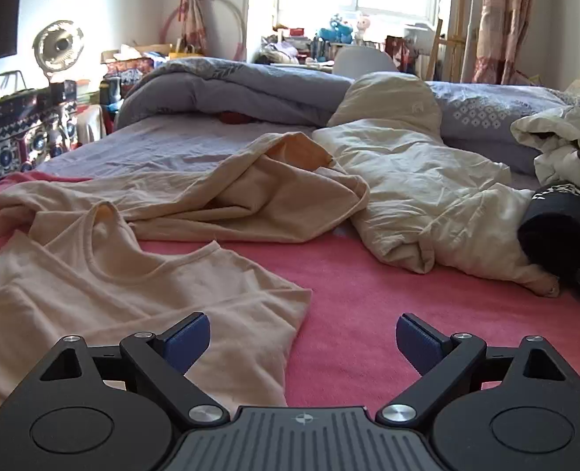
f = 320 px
Prompt: Find the distance between the point at 209,12 and the camera.
Response: 203.0 cm.

Prompt: Quick one: the point at 41,280 nearer the lens than the point at 499,212?
Response: Yes.

Prompt: distance camera the point at 336,35
Response: 242.6 cm.

Prompt: Compute the depth of the point at 334,240 in camera coordinates.
Response: 40.5 cm.

Prompt: Depth check: which is nearer the camera, the point at 356,59 or the point at 244,296?
Response: The point at 244,296.

Prompt: How far off is the point at 356,59 from the point at 336,35?
Response: 128.5 cm.

